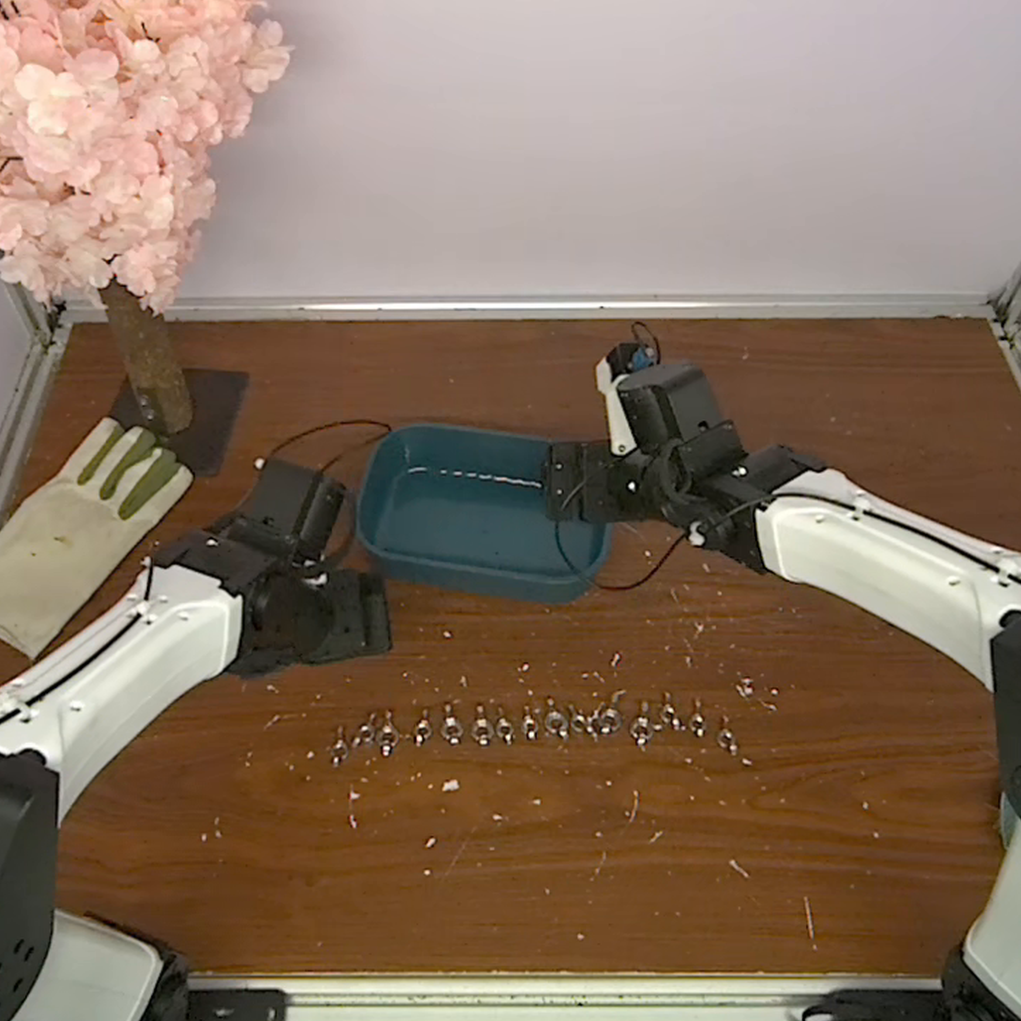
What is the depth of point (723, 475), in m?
0.689
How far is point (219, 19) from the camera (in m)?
0.761
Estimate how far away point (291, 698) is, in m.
0.929
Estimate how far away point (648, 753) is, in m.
0.890
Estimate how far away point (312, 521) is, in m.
0.730
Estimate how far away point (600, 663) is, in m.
0.945
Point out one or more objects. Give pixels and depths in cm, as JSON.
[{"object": "pink artificial blossom tree", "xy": [58, 14], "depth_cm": 73.0}]
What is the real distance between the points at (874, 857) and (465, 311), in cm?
73.9
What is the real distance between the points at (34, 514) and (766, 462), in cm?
74.0
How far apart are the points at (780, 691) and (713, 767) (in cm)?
9.8
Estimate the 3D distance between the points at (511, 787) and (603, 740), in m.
0.089
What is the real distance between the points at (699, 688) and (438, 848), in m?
0.272
